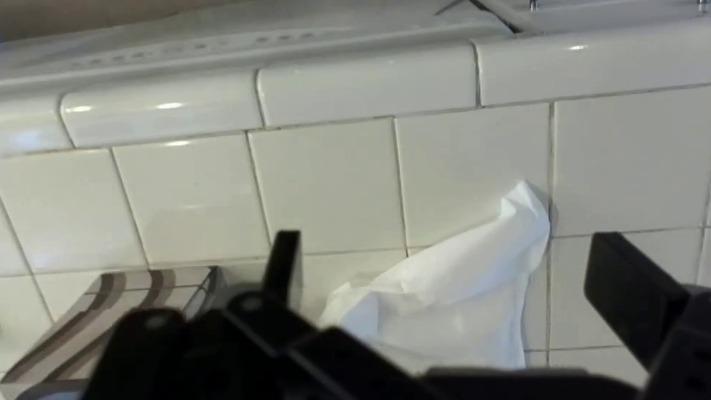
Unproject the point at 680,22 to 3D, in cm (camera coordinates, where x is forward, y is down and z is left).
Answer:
(35.2, -11.6, -21.3)

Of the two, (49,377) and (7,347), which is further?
(7,347)

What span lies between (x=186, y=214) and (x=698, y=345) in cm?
39.4

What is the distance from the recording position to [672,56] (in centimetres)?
35.3

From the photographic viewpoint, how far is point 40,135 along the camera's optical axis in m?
0.42

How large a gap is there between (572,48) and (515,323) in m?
0.22

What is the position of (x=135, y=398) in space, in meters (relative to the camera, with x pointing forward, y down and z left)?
(0.087, 0.032, 0.036)

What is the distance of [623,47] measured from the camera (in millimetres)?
353

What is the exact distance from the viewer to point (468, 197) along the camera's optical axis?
0.41 m

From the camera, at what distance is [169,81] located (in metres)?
0.40

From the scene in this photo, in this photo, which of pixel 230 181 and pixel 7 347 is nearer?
pixel 230 181

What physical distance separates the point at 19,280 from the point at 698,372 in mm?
539

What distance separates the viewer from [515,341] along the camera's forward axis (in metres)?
0.45

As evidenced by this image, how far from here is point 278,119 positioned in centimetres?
39.3

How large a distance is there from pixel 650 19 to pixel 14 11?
1.49m

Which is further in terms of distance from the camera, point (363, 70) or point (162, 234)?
point (162, 234)

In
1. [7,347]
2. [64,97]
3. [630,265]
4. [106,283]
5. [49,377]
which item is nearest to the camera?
[630,265]

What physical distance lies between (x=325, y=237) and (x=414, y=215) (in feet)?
0.25

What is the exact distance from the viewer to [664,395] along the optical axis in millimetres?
82

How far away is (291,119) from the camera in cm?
39.2

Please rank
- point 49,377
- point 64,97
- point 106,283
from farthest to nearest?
point 106,283 > point 64,97 > point 49,377

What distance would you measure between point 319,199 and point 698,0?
13.76 inches

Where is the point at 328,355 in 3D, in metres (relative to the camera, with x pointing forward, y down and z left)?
(0.092, 0.027, 0.005)
